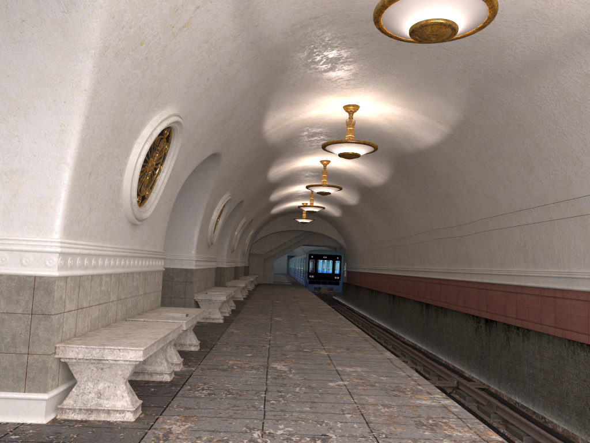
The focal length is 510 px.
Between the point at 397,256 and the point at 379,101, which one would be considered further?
the point at 397,256

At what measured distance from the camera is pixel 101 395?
3.57 meters

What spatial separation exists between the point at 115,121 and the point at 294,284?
87.1 ft

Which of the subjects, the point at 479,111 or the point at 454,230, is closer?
the point at 479,111

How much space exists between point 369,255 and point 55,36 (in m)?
19.5

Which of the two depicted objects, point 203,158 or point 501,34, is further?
point 203,158

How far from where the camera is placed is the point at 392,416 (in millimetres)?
3958

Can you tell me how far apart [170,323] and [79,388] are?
4.67ft

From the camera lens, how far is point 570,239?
7.03 m

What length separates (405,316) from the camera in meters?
16.1

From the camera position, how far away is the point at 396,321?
17278 millimetres

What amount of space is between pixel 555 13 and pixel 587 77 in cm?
87

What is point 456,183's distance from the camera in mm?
10174

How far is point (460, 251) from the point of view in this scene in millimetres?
11219

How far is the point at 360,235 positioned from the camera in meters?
22.6

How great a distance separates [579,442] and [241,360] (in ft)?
15.2

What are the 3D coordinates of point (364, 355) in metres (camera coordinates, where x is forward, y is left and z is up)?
(6.66, -0.91, -1.75)

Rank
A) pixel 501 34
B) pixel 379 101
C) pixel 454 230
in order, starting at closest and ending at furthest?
pixel 501 34 < pixel 379 101 < pixel 454 230

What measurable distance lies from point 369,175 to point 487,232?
517cm

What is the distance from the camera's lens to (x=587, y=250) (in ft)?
21.9

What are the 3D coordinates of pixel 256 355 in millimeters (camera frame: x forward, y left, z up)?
(6330, 475, -1652)

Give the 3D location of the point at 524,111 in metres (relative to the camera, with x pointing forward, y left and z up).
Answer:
(6.73, -3.02, 1.45)

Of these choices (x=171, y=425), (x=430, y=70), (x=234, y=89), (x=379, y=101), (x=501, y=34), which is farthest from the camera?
(x=379, y=101)
